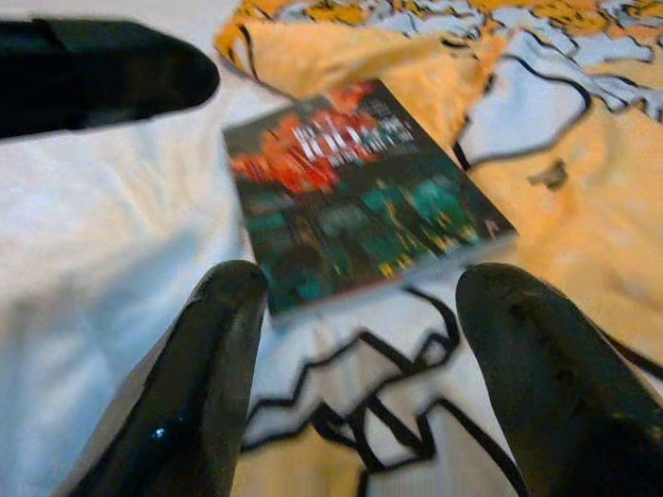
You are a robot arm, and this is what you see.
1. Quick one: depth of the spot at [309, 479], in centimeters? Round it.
Roughly 19 cm.
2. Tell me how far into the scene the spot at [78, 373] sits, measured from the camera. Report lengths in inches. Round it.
Roughly 9 in.
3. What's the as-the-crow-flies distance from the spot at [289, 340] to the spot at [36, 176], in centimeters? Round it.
Roughly 24 cm.
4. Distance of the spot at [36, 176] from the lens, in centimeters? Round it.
Roughly 31 cm.
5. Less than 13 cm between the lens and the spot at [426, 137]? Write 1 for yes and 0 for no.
0
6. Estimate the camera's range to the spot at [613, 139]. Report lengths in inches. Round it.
Roughly 10 in.
